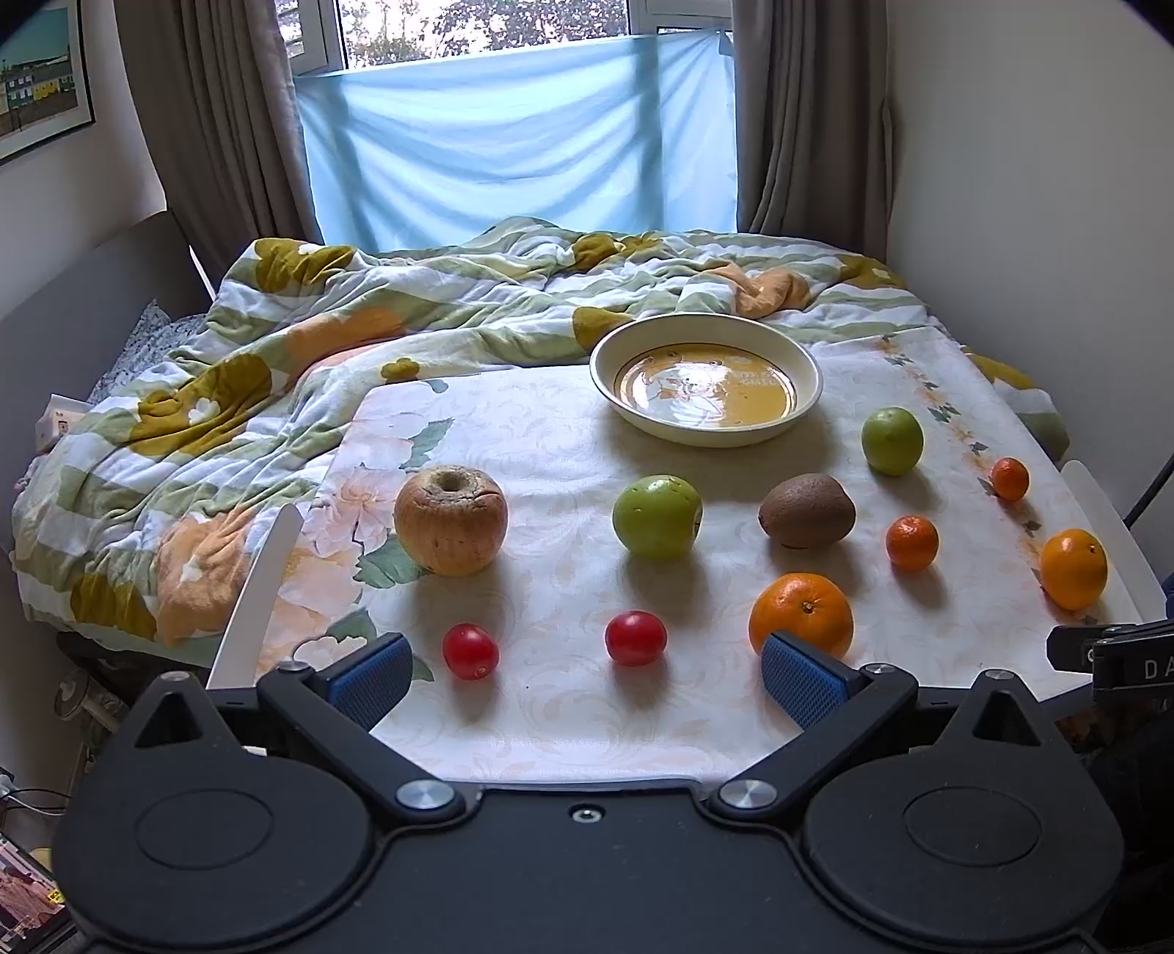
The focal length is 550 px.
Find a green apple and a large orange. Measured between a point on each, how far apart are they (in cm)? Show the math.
Green apple: at (658, 511), depth ≈ 31.6 cm
Large orange: at (805, 604), depth ≈ 26.2 cm
Offset in the image plane ≈ 8.4 cm
Depth offset = 31.6 - 26.2 = 5.4 cm
Straight-line distance = √(offset in the image plane² + depth offset²) = √(8.4² + 5.4²) = 10.0 cm
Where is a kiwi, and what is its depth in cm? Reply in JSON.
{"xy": [805, 511], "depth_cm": 32.1}
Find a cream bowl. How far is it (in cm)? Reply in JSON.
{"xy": [633, 339], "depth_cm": 50.2}
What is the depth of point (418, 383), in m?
0.522
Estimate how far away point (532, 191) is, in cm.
143.4
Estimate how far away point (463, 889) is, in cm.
4.6
